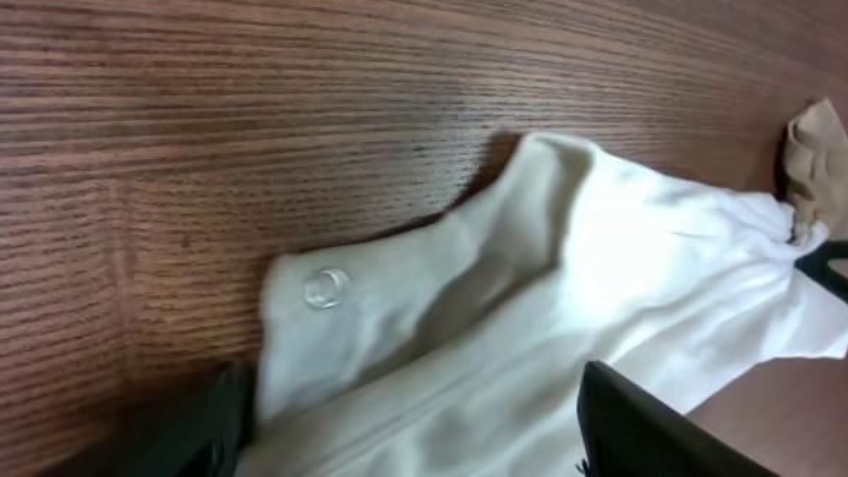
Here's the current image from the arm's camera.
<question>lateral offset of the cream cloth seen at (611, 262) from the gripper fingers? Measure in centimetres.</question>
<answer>right 7.0 centimetres</answer>
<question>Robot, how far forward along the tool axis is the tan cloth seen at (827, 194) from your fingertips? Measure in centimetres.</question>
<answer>about 18.0 centimetres</answer>
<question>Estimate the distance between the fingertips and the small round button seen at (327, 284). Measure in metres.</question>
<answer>about 0.029 metres</answer>
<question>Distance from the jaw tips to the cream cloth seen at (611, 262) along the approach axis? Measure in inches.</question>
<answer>about 2.7 inches</answer>
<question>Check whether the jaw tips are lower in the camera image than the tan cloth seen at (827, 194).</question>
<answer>yes</answer>
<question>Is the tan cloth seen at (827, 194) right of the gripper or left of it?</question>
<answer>right</answer>
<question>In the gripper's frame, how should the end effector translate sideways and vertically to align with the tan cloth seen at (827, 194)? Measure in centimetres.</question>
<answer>right 24.3 centimetres, down 3.5 centimetres</answer>
